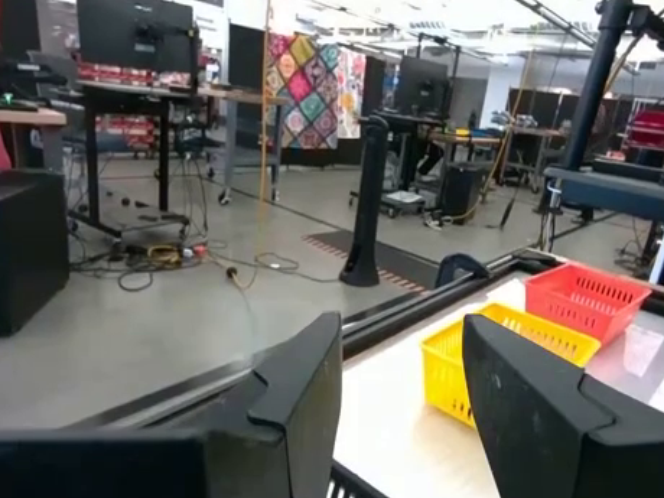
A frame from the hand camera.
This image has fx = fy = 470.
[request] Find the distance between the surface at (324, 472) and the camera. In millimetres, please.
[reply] 84 mm
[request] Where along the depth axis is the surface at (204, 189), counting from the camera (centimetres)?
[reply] 458.6 cm
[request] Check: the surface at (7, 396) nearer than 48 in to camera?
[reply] No
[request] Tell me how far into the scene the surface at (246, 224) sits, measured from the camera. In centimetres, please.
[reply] 388.5 cm
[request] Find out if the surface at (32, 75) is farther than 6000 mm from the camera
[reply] No
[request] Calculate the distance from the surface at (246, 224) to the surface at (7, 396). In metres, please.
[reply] 2.343 m
